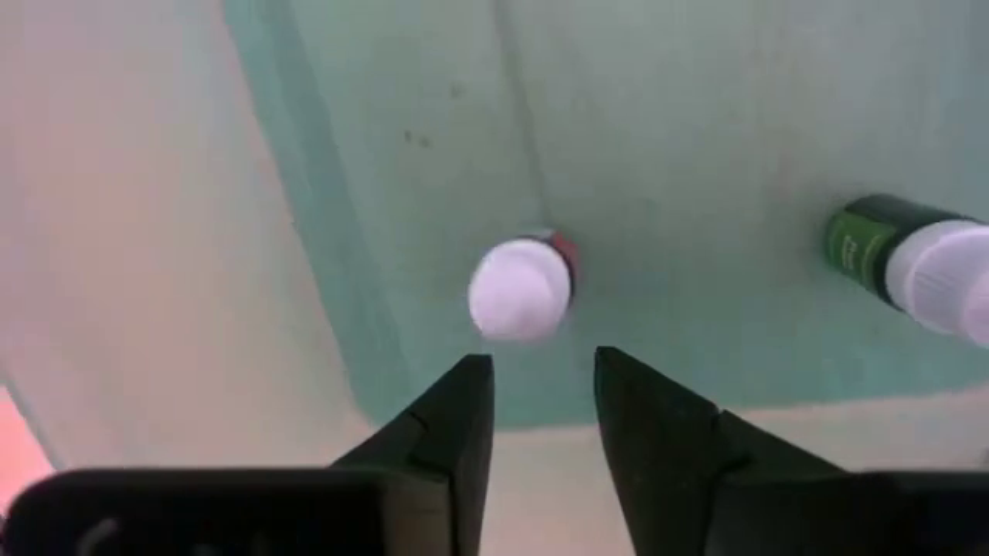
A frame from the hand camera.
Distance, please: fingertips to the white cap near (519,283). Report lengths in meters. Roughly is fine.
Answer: Around 0.03m, I'd say.
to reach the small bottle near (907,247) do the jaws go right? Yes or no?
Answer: Yes
